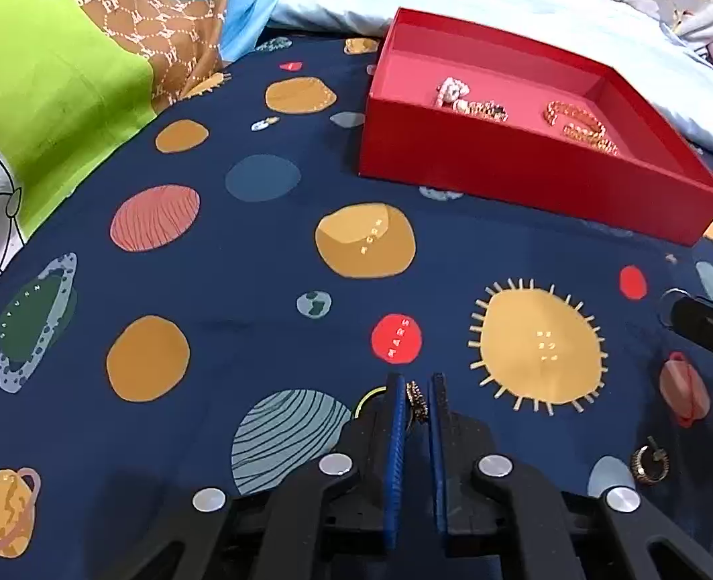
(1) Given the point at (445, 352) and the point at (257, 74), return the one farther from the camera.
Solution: the point at (257, 74)
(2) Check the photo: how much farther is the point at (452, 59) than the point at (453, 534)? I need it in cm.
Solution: 30.0cm
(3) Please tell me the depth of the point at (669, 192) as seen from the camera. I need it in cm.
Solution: 19.0cm
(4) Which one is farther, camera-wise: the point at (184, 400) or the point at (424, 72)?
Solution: the point at (424, 72)
